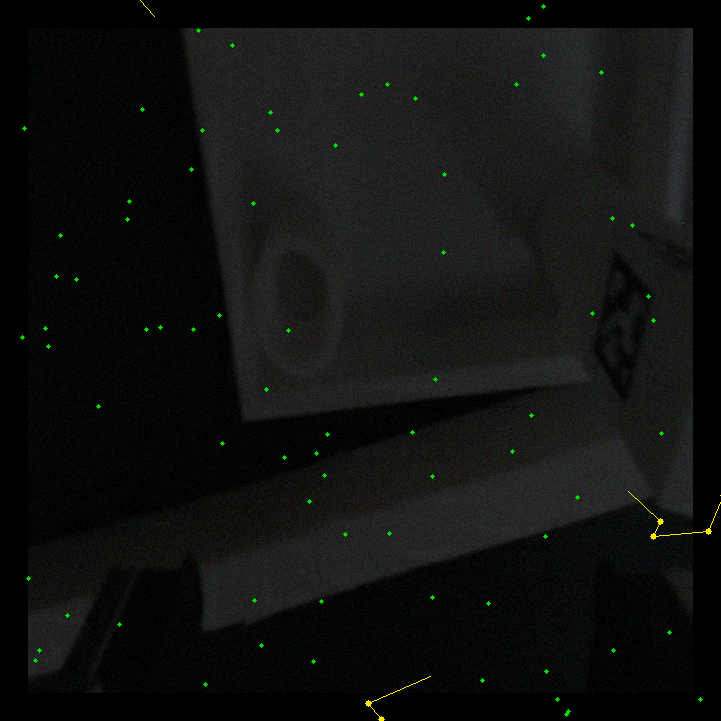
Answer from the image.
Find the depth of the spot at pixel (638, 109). 18.4 cm
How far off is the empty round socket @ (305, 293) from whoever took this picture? 19.5 cm
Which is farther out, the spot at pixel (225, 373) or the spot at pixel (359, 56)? the spot at pixel (225, 373)
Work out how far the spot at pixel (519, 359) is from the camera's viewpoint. 18.8 cm
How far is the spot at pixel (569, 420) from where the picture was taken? 20.2 cm
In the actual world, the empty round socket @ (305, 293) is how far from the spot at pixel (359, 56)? 5.7 cm
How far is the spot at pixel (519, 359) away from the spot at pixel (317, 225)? 8.6 cm
